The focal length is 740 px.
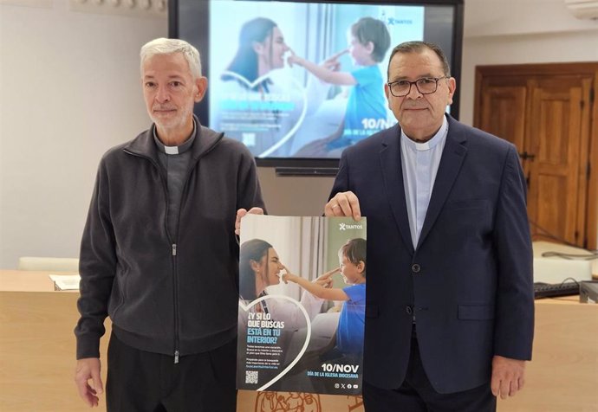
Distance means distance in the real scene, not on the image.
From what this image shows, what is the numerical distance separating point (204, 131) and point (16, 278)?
1463mm

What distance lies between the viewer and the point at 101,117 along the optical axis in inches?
208

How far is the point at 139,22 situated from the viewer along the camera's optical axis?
5316 millimetres

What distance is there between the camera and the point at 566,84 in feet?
20.9

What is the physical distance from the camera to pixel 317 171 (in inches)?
205

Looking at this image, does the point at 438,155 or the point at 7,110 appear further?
the point at 7,110

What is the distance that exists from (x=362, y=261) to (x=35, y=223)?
12.3 feet

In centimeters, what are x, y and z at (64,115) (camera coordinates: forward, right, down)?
(516, -163, -63)

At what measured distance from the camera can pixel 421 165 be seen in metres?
2.05

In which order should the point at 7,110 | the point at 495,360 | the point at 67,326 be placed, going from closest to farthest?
the point at 495,360
the point at 67,326
the point at 7,110

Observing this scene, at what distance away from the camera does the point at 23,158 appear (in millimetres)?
5066

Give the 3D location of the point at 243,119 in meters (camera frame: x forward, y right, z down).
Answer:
(5.13, -0.38, -0.60)

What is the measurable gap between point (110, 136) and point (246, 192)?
345 centimetres

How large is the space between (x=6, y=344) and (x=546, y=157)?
16.5 feet

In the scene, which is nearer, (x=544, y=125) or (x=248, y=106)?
(x=248, y=106)

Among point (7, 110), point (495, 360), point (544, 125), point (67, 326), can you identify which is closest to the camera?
point (495, 360)

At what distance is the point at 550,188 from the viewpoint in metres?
6.58

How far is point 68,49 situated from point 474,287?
156 inches

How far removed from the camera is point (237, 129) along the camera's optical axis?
16.9 feet

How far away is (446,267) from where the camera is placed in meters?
1.98

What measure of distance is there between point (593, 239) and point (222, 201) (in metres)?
5.01

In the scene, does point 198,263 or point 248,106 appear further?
point 248,106

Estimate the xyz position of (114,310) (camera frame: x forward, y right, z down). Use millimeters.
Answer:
(2129, -527, 299)
